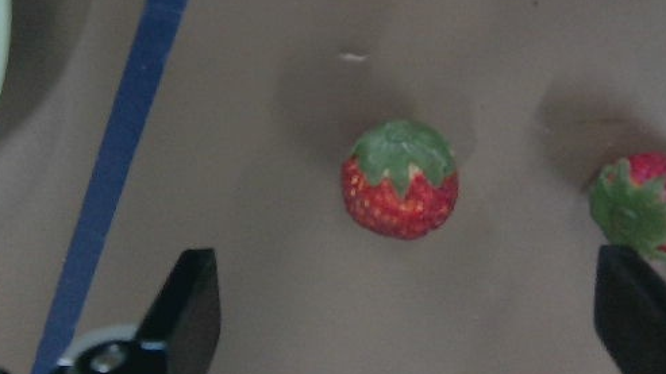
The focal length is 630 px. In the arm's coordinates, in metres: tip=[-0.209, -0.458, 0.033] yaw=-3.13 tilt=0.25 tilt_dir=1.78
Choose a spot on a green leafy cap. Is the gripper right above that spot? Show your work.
Green leafy cap: pixel (389, 151)
Going straight down, the gripper lands at: (401, 244)
Offset right in the image ≈ -0.003 m
Offset up in the image ≈ 0.024 m
Image right, in the arm's axes = (cos(yaw), sin(yaw)) = (cos(-3.13), sin(-3.13)) = (-1.000, -0.012)
Image up, in the arm's axes = (-sin(yaw), cos(yaw)) = (0.012, -1.000)
Move = offset right × image right + offset up × image up = -0.003 × (-1.000, -0.012) + 0.024 × (0.012, -1.000) = (0.003, -0.024) m
Target = tip + move = (-0.209, -0.458) + (0.003, -0.024) = (-0.206, -0.482) m
Length of the move = √(0.003² + (-0.024)²) = 0.024 m
Lined up (within 0.02 m)? 0.024 ≥ 0.02, so no
